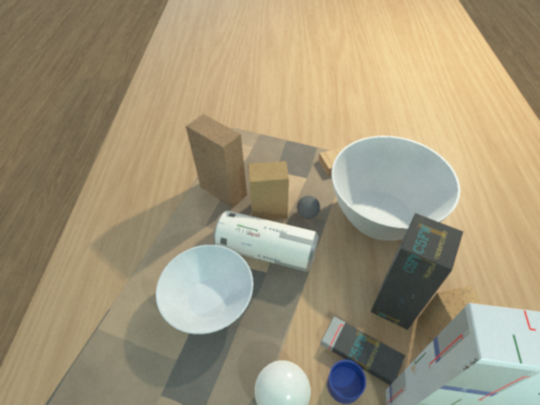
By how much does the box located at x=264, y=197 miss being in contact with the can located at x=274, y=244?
0.016 metres.

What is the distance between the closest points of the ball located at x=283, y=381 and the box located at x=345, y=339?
0.045 metres.

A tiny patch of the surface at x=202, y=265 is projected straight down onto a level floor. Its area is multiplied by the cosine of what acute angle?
46 deg.

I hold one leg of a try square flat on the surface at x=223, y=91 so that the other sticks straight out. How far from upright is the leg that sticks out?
0 deg.

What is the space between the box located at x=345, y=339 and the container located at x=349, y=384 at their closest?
0.007 metres.

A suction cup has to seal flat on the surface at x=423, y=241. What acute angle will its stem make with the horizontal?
90 deg.

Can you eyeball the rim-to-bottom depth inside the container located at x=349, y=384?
0.020 metres.

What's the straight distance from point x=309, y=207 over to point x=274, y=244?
0.089 metres.

